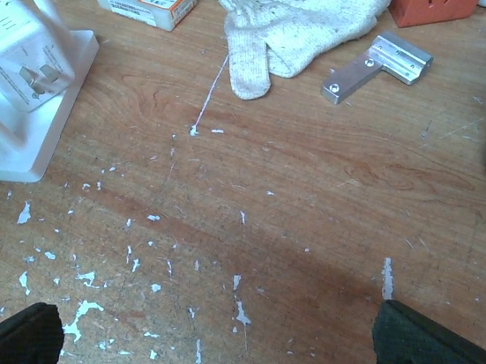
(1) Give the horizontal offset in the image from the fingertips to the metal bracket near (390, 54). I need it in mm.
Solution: right by 134 mm
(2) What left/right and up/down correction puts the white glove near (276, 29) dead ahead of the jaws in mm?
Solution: right by 47 mm, up by 72 mm
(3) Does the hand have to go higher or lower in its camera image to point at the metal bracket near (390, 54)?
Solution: up
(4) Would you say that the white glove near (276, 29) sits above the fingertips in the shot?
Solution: yes
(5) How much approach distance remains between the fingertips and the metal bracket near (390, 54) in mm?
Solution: 222 mm
